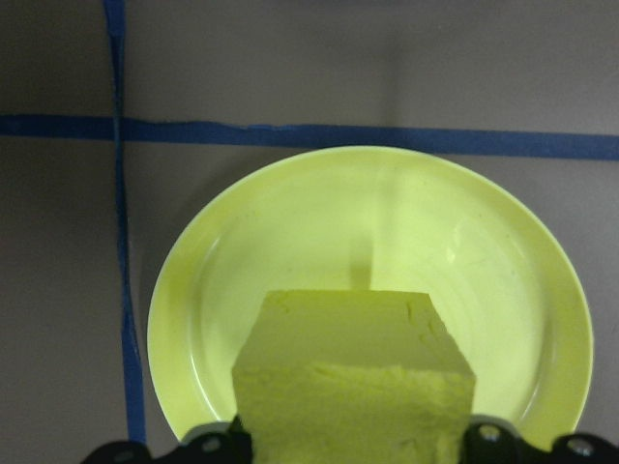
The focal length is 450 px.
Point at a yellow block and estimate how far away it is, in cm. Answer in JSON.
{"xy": [353, 372], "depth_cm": 11.6}
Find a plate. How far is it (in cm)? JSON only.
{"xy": [387, 237], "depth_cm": 19.6}
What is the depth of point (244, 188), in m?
0.192
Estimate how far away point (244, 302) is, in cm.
21.0
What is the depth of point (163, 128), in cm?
20.0
